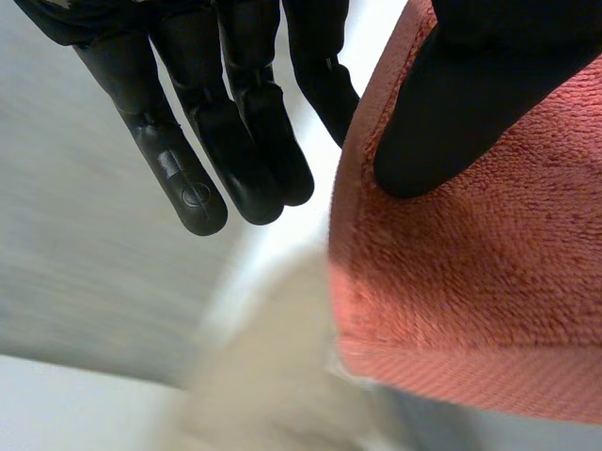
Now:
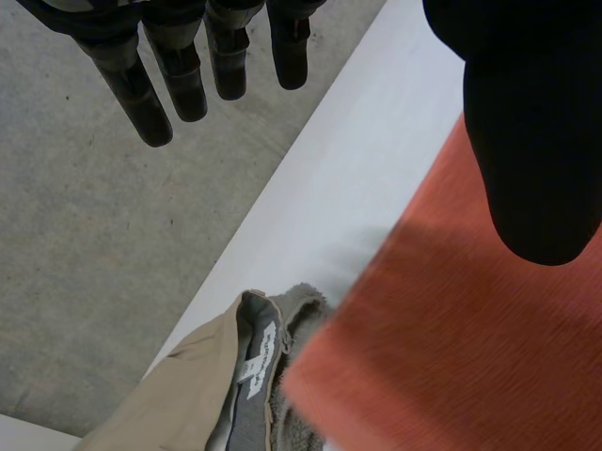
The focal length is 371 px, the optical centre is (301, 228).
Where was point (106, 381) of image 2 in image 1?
[195, 337]
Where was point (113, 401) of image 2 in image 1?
[204, 355]
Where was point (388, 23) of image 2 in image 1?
out of view
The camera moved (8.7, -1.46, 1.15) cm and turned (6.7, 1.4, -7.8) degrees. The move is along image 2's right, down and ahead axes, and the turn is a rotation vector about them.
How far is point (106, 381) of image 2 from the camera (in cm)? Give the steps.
Same point in image 1: (195, 337)
Lens distortion: small
Without the rotation = (195, 337) rotated by (-6.7, -1.4, 7.8) degrees = (163, 370)
Disparity in x = 163 - 106 = 57 px
Pixels from centre = 163 - 301 = -138 px
Depth = (focal length * move right - pixels from centre * move ahead) / disparity = (371 * 8.7 - (-138) * 1.15) / 57 = (3227.7 - (-158.7)) / 57 = 3386.4 / 57 = 59.4 cm
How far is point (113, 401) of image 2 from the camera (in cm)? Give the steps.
Same point in image 1: (204, 355)
Lens distortion: small
Without the rotation = (204, 355) rotated by (-6.7, -1.4, 7.8) degrees = (169, 391)
Disparity in x = 169 - 113 = 56 px
Pixels from centre = 169 - 301 = -132 px
Depth = (focal length * move right - pixels from centre * move ahead) / disparity = (371 * 8.7 - (-132) * 1.15) / 56 = (3227.7 - (-151.8)) / 56 = 3379.5 / 56 = 60.3 cm
